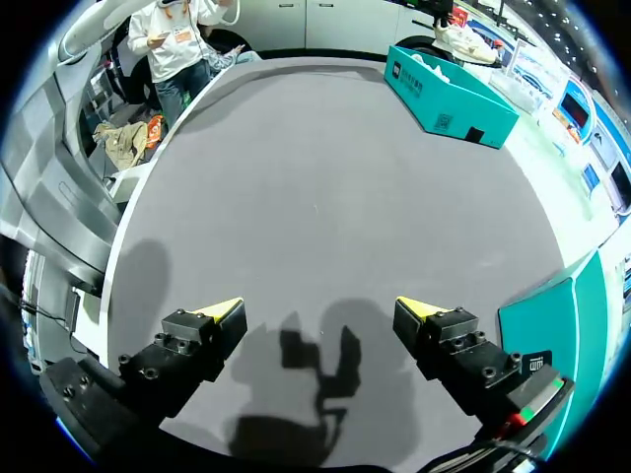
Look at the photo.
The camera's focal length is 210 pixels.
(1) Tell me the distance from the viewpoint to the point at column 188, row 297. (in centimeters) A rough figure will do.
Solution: Approx. 22 cm.
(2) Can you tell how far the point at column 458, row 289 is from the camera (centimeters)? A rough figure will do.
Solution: Approx. 23 cm.
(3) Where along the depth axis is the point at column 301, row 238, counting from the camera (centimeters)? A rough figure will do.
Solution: Approx. 26 cm.
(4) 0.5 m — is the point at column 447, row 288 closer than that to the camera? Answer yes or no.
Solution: Yes.
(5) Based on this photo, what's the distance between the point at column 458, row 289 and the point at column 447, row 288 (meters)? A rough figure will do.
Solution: Approx. 0.02 m.
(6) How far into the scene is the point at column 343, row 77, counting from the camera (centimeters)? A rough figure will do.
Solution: Approx. 56 cm.
